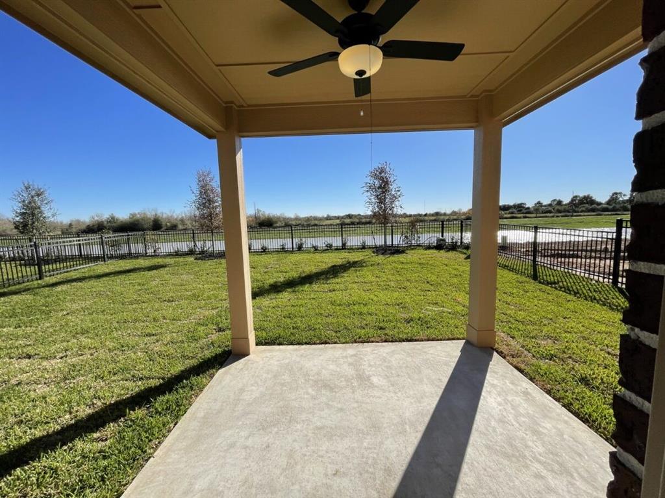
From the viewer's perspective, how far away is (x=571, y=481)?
1.75m

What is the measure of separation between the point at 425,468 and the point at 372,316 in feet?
8.84

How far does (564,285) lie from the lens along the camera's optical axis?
5.74 m

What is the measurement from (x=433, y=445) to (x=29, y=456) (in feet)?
9.17

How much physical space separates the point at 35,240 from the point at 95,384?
788cm

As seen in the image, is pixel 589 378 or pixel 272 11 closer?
pixel 272 11

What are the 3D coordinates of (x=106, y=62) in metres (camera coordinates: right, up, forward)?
(-1.35, 1.11, 1.79)

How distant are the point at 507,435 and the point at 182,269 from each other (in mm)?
8784

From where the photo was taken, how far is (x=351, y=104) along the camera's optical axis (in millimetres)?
3207

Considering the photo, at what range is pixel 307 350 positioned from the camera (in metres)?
3.54

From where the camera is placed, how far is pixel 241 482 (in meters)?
1.83

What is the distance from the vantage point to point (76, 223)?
25828 mm

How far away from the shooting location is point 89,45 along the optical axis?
5.19 feet

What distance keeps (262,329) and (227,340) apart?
1.59 feet

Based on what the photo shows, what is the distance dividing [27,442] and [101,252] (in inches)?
429

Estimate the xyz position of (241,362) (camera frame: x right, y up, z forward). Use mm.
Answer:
(-998, -1251, 3295)

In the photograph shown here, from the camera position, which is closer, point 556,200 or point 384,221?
point 384,221

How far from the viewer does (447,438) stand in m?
2.11

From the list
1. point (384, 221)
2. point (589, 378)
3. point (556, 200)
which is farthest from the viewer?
point (556, 200)

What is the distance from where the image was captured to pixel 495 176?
10.5ft

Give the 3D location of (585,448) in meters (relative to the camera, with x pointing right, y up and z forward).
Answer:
(1.67, -1.32, 1.97)

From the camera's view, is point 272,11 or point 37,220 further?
point 37,220

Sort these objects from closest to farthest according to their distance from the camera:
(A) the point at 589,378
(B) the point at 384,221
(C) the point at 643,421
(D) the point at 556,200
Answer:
(C) the point at 643,421
(A) the point at 589,378
(B) the point at 384,221
(D) the point at 556,200
